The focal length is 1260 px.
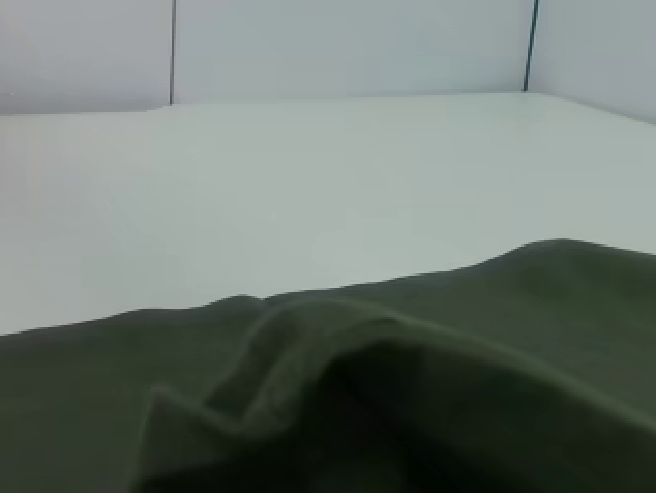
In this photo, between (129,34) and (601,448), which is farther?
(129,34)

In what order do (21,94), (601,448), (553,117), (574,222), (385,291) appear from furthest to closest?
1. (553,117)
2. (21,94)
3. (574,222)
4. (385,291)
5. (601,448)

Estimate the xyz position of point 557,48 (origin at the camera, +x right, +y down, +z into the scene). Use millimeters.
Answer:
(216, -186, 1198)

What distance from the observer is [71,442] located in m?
0.440

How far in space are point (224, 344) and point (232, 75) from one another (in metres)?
0.535

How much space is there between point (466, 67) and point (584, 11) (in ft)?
0.385

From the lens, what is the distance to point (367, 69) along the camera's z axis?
111.6cm

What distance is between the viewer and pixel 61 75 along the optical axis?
0.957 meters

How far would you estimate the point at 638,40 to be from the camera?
112.2 cm

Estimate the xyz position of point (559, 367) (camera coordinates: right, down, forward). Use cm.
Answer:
(10.0, 5.2, 54.3)

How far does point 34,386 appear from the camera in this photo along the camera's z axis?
483 mm

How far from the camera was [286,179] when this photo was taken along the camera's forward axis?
0.825 meters

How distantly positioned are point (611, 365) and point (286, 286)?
16.4 cm

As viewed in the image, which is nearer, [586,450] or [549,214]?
[586,450]

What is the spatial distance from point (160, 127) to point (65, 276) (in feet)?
1.136

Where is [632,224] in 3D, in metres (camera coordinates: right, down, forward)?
(0.190, -0.013, 0.790)

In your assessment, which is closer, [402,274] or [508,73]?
[402,274]

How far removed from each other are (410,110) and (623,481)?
769mm

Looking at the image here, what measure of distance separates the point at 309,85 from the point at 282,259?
44.7 centimetres

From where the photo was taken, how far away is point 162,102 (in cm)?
100.7

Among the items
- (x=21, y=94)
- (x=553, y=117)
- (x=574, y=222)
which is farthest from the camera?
(x=553, y=117)

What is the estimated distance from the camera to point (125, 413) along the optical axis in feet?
1.532

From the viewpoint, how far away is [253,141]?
921 mm
